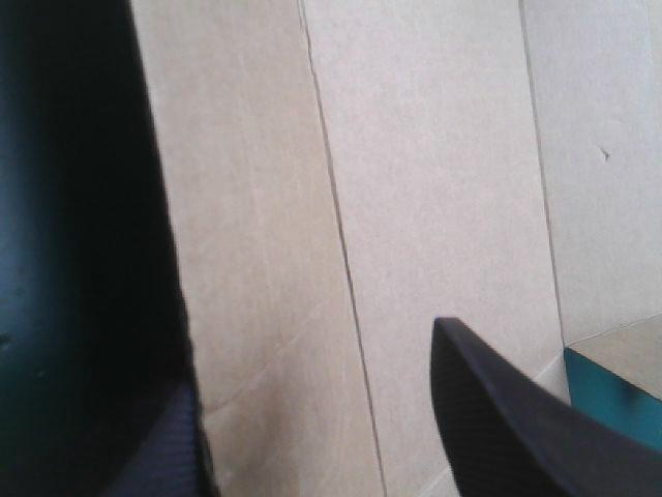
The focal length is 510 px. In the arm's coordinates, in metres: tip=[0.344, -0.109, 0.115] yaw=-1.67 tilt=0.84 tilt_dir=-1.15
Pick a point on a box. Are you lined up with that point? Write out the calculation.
Box: at (414, 155)
Where the gripper would land if lowered straight down: (229, 334)
Offset right in the image ≈ 0.098 m
Offset up in the image ≈ 0.062 m
Image right, in the arm's axes = (cos(yaw), sin(yaw)) = (cos(-1.67), sin(-1.67)) = (-0.099, -0.995)
Image up, in the arm's axes = (-sin(yaw), cos(yaw)) = (0.995, -0.099)
Move = offset right × image right + offset up × image up = 0.098 × (-0.099, -0.995) + 0.062 × (0.995, -0.099) = (0.052, -0.104) m
Target = tip + move = (0.344, -0.109) + (0.052, -0.104) = (0.396, -0.213) m
Distance to move = √(0.052² + (-0.104)²) = 0.116 m
Lined up (within 0.02 m)? 0.116 ≥ 0.02, so no
